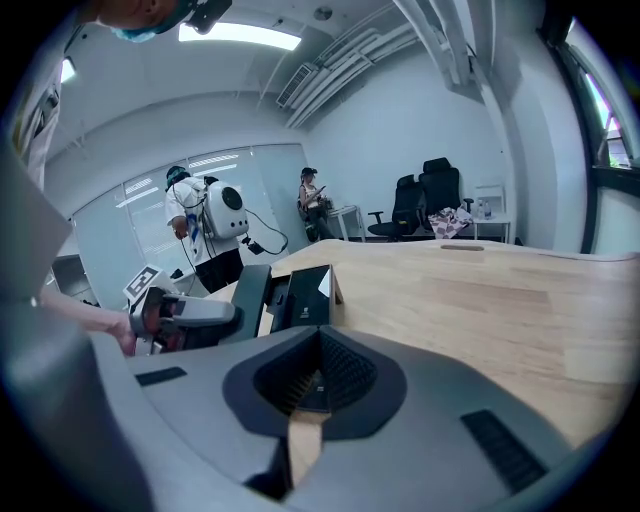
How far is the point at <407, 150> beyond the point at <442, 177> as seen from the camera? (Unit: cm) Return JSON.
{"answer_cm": 24}

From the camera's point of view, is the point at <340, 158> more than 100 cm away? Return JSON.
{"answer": true}

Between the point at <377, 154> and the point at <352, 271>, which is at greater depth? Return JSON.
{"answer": "point at <377, 154>"}

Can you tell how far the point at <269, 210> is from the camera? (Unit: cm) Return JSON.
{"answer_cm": 258}

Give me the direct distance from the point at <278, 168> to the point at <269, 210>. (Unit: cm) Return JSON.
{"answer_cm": 86}

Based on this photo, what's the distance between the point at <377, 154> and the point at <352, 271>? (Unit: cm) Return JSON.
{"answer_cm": 240}

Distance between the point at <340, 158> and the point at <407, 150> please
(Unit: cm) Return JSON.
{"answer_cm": 122}

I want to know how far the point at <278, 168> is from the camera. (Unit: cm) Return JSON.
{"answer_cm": 262}

